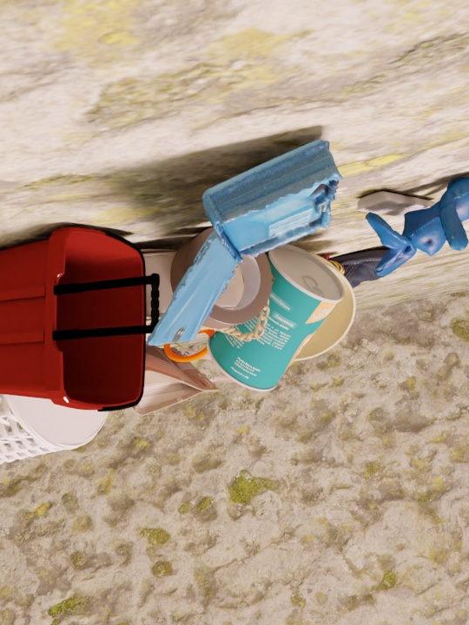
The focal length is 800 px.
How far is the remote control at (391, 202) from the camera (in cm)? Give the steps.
Opposite edges: (364, 195), (429, 207)
Real size across the line of sight ≈ 6.5 cm
Size in pixels = √((429 - 364)² + (207 - 195)²) = 66 px
Distance from the camera = focal length × real size / size in pixels = 800 × 6.5 / 66 = 78.8 cm
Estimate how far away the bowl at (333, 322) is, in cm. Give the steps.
Opposite edges: (320, 256), (301, 361)
Real size across the line of sight ≈ 13.6 cm
Size in pixels = √((320 - 301)² + (361 - 256)²) = 107 px
Distance from the camera = focal length × real size / size in pixels = 800 × 13.6 / 107 = 101.7 cm
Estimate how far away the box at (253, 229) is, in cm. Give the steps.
Opposite edges: (147, 341), (341, 177)
Real size across the line of sight ≈ 19.2 cm
Size in pixels = √((341 - 147)² + (341 - 177)²) = 254 px
Distance from the camera = focal length × real size / size in pixels = 800 × 19.2 / 254 = 60.5 cm
